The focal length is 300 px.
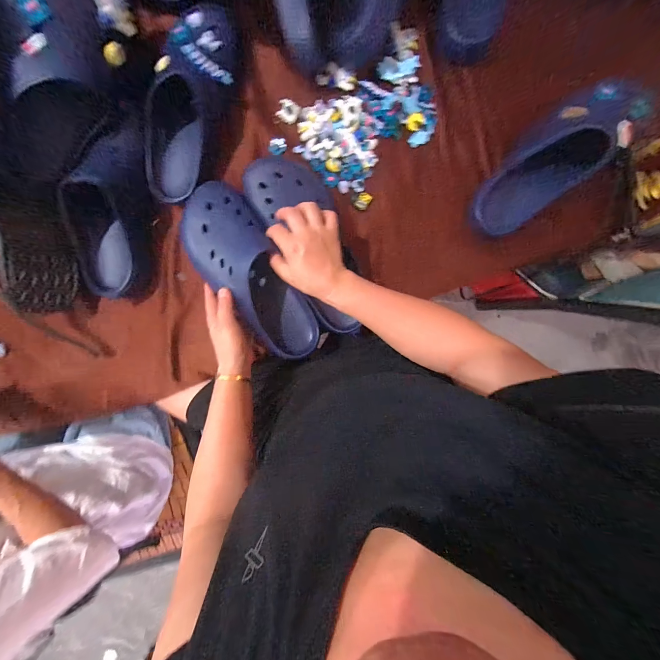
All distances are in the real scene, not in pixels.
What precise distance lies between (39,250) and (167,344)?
0.23 m

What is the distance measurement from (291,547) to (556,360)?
4.661 feet

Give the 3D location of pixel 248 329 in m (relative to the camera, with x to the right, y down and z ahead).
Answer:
(-0.120, 0.000, 0.436)

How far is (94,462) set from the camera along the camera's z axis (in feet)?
2.06

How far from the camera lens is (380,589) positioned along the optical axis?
17.1 centimetres

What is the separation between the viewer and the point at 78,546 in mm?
409

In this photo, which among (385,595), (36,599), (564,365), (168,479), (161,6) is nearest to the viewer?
(385,595)

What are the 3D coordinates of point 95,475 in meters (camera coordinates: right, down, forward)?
(-0.486, 0.301, 0.614)

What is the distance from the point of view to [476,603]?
14.7 centimetres

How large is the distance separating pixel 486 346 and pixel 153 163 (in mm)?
561

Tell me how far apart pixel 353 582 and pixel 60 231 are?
599 mm

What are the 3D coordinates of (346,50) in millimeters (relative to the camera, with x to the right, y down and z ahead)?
(26, -439, 465)

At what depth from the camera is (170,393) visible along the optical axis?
21.01 inches

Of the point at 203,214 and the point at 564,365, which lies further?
the point at 564,365

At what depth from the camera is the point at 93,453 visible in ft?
2.06

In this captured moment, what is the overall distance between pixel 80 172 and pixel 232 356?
14.03 inches

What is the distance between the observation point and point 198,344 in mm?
555

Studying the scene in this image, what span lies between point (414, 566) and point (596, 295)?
0.75 meters

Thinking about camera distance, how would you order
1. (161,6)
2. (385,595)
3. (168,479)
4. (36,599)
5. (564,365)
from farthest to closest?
(564,365) > (168,479) > (161,6) > (36,599) > (385,595)

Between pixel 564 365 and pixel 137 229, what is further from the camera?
pixel 564 365

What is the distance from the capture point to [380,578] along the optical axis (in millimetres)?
176

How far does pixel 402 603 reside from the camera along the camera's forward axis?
16.1cm

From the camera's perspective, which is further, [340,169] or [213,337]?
[340,169]
